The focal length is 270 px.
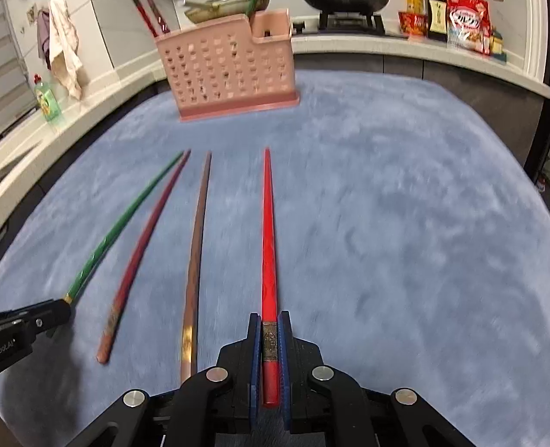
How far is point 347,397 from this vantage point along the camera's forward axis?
0.059m

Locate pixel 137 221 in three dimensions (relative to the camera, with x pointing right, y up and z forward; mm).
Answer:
(-124, 4, 221)

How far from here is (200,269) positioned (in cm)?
17.5

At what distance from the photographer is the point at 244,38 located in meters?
0.286

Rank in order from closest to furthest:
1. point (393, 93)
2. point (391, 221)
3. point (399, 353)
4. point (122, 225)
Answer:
point (399, 353), point (391, 221), point (122, 225), point (393, 93)

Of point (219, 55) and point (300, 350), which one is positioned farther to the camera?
point (219, 55)

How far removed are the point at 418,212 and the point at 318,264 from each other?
0.306 feet

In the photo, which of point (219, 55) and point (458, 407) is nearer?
point (458, 407)

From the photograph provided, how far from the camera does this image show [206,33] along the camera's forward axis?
279 mm

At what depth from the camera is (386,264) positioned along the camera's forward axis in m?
0.159

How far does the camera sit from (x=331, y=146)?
263 mm

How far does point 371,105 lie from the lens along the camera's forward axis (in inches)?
13.33

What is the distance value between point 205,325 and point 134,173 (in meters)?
0.226

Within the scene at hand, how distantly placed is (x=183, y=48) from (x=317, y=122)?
210 millimetres

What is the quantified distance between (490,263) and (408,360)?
10.0 centimetres

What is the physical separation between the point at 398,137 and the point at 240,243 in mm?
212

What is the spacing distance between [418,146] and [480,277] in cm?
16.5

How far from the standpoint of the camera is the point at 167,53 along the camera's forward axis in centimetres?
30.5

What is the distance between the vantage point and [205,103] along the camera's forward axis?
14.22 inches

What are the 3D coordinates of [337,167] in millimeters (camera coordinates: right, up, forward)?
(56, 52, 236)

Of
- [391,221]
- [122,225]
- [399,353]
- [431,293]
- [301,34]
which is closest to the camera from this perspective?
[399,353]

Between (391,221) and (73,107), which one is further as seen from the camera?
(73,107)

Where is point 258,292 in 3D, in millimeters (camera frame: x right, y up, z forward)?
(-10, -41, 158)
